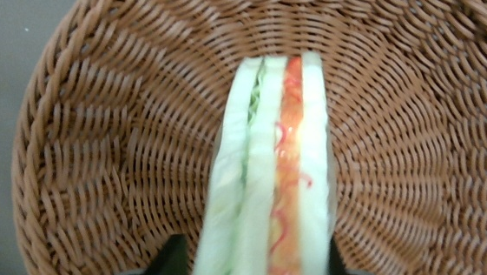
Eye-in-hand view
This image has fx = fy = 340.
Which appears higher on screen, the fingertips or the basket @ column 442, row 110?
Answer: the basket @ column 442, row 110
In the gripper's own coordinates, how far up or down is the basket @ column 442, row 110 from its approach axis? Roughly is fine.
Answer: 6cm up
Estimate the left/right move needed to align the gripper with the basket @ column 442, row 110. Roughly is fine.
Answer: 12cm right
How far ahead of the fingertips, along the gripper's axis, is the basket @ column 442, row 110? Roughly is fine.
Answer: 7cm
